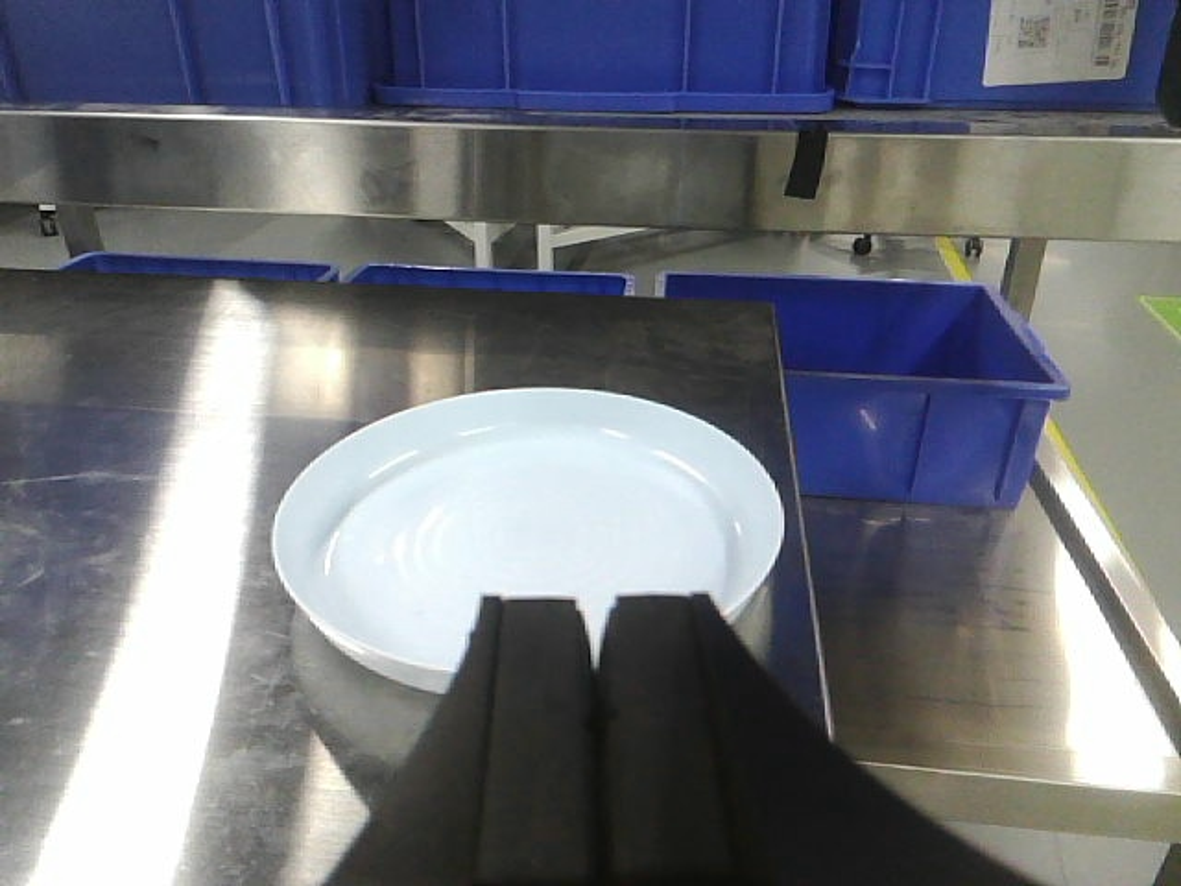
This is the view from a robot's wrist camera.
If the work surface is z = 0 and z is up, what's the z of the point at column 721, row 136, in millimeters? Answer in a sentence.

It's 100 mm up.

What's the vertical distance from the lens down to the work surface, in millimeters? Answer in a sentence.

The camera is at 204 mm.

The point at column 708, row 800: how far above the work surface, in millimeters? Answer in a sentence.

Its height is 139 mm.

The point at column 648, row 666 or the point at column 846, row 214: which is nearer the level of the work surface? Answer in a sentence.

It's the point at column 846, row 214.

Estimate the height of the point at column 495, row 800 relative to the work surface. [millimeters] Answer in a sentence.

Its height is 139 mm.

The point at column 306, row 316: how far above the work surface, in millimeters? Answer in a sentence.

It's 0 mm up.

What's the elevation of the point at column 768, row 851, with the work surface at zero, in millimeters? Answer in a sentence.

Its height is 144 mm.

